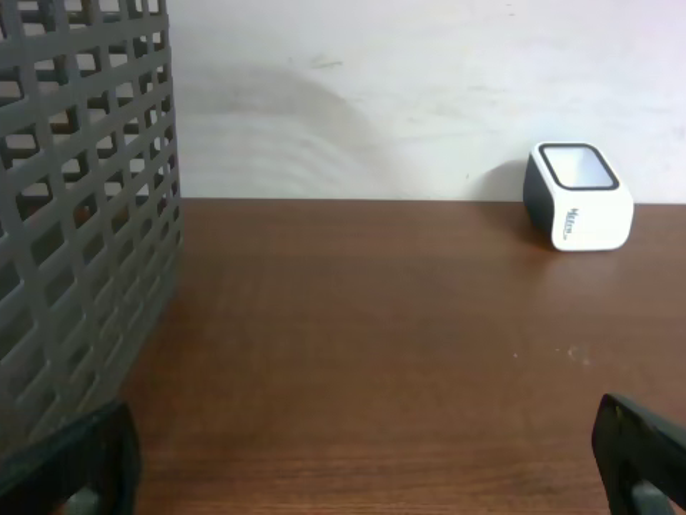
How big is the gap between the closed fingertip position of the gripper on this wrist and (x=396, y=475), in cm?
20.0

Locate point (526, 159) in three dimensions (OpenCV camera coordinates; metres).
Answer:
(0.238, -0.127, 0.587)

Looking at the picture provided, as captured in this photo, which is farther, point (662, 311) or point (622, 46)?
point (622, 46)

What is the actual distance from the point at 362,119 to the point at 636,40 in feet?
1.085

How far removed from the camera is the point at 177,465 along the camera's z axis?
0.278 metres

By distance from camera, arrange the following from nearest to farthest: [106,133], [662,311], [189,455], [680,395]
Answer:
[106,133]
[189,455]
[680,395]
[662,311]

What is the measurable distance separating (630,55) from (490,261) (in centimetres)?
30.4

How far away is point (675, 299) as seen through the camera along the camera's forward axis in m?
0.419

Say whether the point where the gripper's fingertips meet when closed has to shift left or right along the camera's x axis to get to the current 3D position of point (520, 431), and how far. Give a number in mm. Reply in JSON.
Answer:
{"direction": "right", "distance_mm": 111}

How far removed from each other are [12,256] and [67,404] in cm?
9.7

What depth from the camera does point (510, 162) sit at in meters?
0.591

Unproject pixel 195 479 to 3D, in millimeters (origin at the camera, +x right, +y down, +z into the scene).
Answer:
(-85, 128, 270)

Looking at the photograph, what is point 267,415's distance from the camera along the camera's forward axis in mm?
310

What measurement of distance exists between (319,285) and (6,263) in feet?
0.915

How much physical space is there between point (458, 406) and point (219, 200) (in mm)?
424

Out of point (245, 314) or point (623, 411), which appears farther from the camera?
point (245, 314)

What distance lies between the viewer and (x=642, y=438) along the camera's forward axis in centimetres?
7.2

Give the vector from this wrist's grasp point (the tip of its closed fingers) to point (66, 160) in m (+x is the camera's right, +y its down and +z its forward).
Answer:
(-0.133, -0.079, 0.127)

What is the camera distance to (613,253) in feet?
1.615

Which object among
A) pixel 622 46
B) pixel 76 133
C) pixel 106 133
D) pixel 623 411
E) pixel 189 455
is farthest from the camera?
pixel 622 46

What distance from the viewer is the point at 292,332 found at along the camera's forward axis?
0.383 metres

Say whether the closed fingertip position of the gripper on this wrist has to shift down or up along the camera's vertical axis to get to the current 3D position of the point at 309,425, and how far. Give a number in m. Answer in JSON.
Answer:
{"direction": "down", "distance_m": 0.075}

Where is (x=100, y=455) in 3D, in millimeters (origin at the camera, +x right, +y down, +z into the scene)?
(-45, 37, 89)

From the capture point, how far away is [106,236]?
27.4cm

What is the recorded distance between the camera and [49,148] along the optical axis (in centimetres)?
20.8

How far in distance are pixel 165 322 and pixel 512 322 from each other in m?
0.294

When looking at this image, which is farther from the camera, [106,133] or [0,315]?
[106,133]
